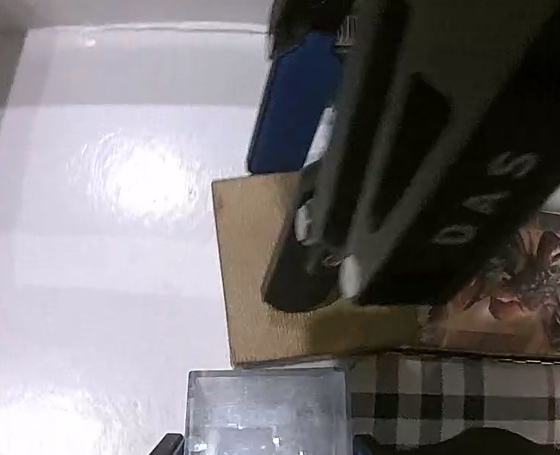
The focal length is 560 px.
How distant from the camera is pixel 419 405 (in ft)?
0.58

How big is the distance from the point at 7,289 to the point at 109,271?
0.147 ft

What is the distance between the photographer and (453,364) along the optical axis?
182 millimetres

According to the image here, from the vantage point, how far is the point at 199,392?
145mm

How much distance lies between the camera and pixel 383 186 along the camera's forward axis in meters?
0.07

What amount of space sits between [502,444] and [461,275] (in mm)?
123

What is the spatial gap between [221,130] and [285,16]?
80 mm

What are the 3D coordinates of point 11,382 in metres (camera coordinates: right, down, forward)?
(-0.104, 0.056, 0.190)

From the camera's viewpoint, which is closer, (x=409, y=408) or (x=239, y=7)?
(x=409, y=408)

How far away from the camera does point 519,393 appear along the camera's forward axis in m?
0.18

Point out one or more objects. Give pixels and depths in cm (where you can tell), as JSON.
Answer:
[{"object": "clear cube", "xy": [268, 452]}, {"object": "printed boxes", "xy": [520, 295], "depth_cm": 18.2}]

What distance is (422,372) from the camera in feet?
0.59

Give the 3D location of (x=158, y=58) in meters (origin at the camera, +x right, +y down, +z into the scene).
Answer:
(-0.051, -0.073, 0.225)

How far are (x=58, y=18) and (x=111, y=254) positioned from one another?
0.11 m

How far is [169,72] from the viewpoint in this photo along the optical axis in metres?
0.22

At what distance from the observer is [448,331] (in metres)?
0.17

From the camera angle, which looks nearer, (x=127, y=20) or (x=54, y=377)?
(x=54, y=377)
